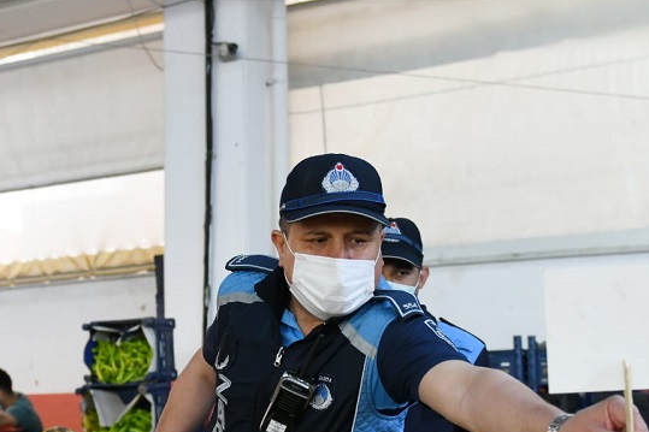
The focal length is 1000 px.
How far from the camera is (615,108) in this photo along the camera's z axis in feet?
25.4

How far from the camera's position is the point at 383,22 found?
862 cm

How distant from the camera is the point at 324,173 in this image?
244 centimetres

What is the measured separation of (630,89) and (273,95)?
2731 millimetres

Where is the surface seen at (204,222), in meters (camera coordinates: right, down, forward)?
(-0.93, 0.05, 7.70)

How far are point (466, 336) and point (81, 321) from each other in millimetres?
7194

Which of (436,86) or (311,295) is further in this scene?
(436,86)

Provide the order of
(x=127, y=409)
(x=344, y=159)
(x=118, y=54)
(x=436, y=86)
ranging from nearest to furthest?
(x=344, y=159)
(x=127, y=409)
(x=436, y=86)
(x=118, y=54)

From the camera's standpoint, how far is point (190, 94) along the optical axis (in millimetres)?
8110

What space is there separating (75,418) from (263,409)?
749cm

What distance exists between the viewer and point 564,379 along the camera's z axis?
182 cm

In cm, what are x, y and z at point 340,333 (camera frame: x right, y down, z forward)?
(4, 29, 247)

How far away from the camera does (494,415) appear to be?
198 cm

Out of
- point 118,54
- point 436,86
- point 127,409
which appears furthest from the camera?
point 118,54

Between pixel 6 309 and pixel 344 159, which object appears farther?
pixel 6 309

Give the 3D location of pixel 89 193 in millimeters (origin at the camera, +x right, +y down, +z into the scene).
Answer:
(-2359, -222, 9971)

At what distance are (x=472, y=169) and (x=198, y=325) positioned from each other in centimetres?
251

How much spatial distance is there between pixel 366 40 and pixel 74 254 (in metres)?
3.68

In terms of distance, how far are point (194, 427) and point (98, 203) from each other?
286 inches

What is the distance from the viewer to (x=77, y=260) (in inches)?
390

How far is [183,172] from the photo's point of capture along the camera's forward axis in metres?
7.92

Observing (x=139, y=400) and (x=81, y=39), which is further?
(x=81, y=39)

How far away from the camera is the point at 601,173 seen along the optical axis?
7703mm
